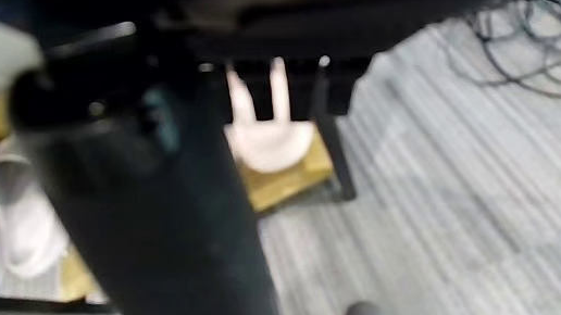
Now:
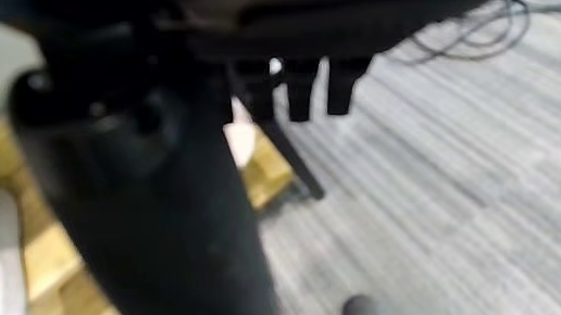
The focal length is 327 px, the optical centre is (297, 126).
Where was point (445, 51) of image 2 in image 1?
[521, 79]
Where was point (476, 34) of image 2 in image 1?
[560, 69]
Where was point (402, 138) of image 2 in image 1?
[449, 160]
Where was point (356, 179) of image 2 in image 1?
[390, 188]
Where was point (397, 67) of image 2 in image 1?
[464, 84]
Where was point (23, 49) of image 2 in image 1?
out of view
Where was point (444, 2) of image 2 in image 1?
on the gripper
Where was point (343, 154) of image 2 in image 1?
[382, 160]
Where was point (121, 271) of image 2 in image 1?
on the gripper
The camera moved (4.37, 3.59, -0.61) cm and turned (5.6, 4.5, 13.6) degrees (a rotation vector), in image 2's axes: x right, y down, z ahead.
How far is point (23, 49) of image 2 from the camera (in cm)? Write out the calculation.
In image 1: out of view, so can't triangulate
Depth by eye: about 43.0 cm
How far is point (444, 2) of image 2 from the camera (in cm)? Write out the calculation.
In image 1: it moves with the camera, so can't triangulate
Depth by eye: about 5.4 cm
